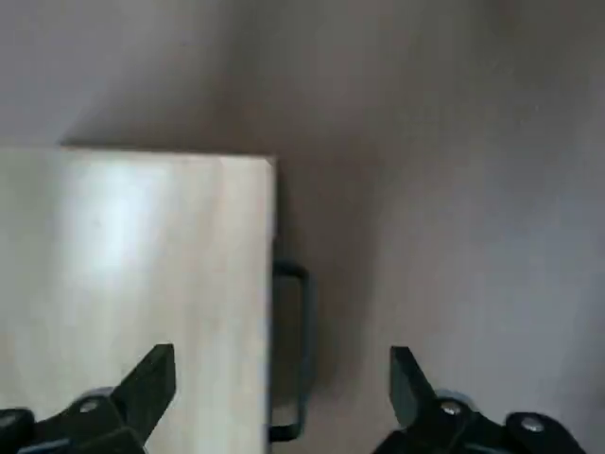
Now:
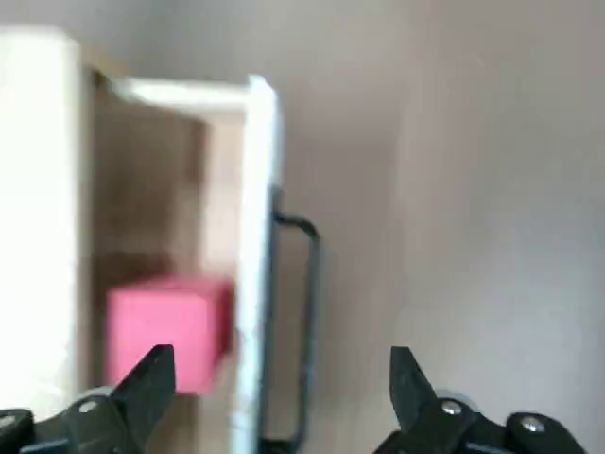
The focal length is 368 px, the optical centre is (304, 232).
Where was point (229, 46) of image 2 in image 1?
[298, 75]
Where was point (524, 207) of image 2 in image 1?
[544, 222]
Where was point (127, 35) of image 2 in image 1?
[198, 60]
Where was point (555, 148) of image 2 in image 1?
[575, 172]
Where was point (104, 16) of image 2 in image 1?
[175, 41]
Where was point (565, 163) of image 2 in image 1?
[582, 185]
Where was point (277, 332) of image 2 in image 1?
[336, 326]
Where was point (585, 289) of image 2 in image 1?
[584, 286]
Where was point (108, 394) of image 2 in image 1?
on the gripper
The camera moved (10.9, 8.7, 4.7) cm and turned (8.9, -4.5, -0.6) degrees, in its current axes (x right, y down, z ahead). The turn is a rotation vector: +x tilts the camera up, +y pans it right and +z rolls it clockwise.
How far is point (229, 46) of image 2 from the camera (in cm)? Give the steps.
Same point in image 1: (298, 75)
Lens distortion: small
With the camera's turn undone = (298, 75) rotated by (-8.9, 4.5, 0.6) degrees = (328, 139)
Parallax in x = 328 - 229 = 99 px
Pixels from centre = 328 - 304 = 24 px
Depth = (focal length · move right - pixels from centre · move ahead) / parallax = (368 · 10.9 - 24 · 4.7) / 99 = (4011.2 - 112.8) / 99 = 3898.4 / 99 = 39.4 cm
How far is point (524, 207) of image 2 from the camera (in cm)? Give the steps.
Same point in image 1: (544, 222)
Lens distortion: small
With the camera's turn undone = (544, 222) rotated by (-8.9, 4.5, 0.6) degrees = (590, 283)
Parallax in y = 283 - 207 = 76 px
Pixels from centre = 283 - 232 = 51 px
Depth = (focal length · move down - pixels from centre · move ahead) / parallax = (368 · 8.7 - 51 · 4.7) / 76 = (3201.6 - 239.7) / 76 = 2961.9 / 76 = 39.0 cm
